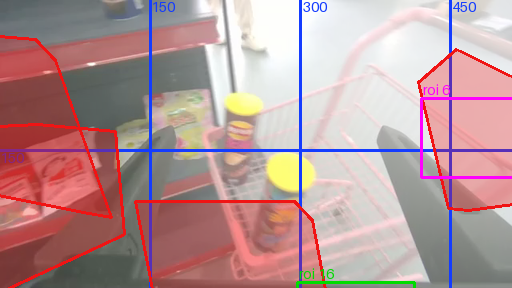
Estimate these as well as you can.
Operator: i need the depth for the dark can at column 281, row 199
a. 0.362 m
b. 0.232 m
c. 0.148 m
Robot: a
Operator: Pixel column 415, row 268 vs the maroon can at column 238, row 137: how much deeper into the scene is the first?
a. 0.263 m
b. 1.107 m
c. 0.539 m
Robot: c
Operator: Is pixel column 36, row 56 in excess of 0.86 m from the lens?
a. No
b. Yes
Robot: a
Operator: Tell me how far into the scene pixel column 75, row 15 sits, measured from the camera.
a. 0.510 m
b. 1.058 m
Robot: a
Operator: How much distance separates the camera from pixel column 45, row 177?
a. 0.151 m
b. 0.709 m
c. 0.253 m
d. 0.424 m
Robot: b
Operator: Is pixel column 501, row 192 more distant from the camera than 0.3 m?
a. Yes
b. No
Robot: a
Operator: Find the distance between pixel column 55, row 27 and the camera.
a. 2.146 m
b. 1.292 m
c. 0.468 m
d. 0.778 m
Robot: c
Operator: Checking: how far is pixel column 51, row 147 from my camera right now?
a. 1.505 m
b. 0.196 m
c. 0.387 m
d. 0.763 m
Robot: d
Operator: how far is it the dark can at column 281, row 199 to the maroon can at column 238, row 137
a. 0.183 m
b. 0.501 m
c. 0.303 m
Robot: a
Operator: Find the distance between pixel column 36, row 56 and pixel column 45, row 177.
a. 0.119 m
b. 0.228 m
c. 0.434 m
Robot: c
